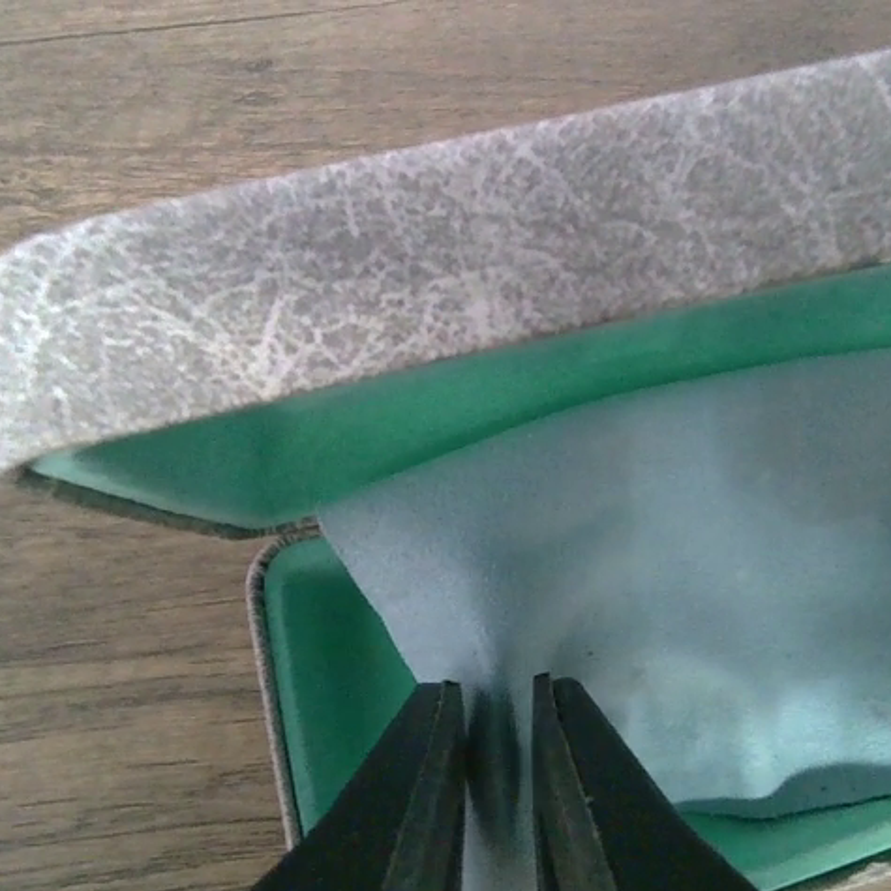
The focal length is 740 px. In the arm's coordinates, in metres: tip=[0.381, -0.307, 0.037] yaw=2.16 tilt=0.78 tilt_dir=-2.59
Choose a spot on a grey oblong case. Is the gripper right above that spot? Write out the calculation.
Grey oblong case: at (453, 282)
Spot straight below the gripper: (499, 724)
Offset right in the image ~ -0.006 m
Offset up in the image ~ 0.028 m
Image right, in the arm's axes = (cos(yaw), sin(yaw)) = (cos(2.16), sin(2.16)) = (-0.556, 0.831)
Image up, in the arm's axes = (-sin(yaw), cos(yaw)) = (-0.831, -0.556)
Move = offset right * image right + offset up * image up = -0.006 * (-0.556, 0.831) + 0.028 * (-0.831, -0.556) = (-0.020, -0.021) m
Goal = tip + move = (0.381, -0.307) + (-0.020, -0.021) = (0.361, -0.328) m
Length of the move = sqrt((-0.020)**2 + (-0.021)**2) = 0.029 m
Lined up (within 0.02 m)? 0.029 >= 0.02, so no
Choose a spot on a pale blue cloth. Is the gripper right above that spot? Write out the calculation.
Pale blue cloth: at (788, 565)
Spot straight below the gripper: (499, 724)
Offset right in the image ~ 0.046 m
Offset up in the image ~ 0.024 m
Image right, in the arm's axes = (cos(yaw), sin(yaw)) = (cos(2.16), sin(2.16)) = (-0.556, 0.831)
Image up, in the arm's axes = (-sin(yaw), cos(yaw)) = (-0.831, -0.556)
Move = offset right * image right + offset up * image up = 0.046 * (-0.556, 0.831) + 0.024 * (-0.831, -0.556) = (-0.046, 0.025) m
Goal = tip + move = (0.381, -0.307) + (-0.046, 0.025) = (0.335, -0.282) m
Length of the move = sqrt((-0.046)**2 + 0.025**2) = 0.052 m
Lined up (within 0.02 m)? 0.052 >= 0.02, so no
